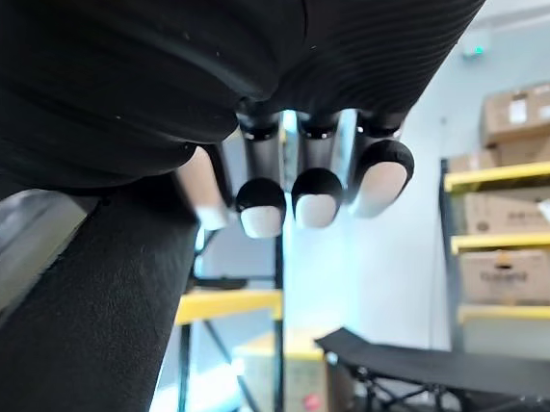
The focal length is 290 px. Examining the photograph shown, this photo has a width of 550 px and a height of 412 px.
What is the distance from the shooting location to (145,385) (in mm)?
84

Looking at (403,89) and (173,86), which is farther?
(403,89)

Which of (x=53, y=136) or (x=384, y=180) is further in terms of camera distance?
(x=384, y=180)

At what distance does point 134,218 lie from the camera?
0.306 ft

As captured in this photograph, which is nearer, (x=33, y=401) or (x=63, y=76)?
(x=63, y=76)

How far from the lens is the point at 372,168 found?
102 mm

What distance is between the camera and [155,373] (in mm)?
87

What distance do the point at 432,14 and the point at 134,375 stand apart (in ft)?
0.37

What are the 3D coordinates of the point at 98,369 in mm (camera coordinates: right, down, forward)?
(-46, 43, 73)

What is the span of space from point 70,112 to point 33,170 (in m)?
0.02

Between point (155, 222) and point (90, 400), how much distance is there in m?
0.05

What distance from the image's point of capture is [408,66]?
71 millimetres

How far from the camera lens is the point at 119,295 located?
0.270 ft

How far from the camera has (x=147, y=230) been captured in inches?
3.74

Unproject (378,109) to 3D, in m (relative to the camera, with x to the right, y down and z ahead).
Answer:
(0.030, -0.028, 0.086)

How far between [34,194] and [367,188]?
0.346ft

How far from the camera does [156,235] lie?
97 mm

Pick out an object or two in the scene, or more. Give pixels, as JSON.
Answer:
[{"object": "black cot", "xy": [451, 367]}]
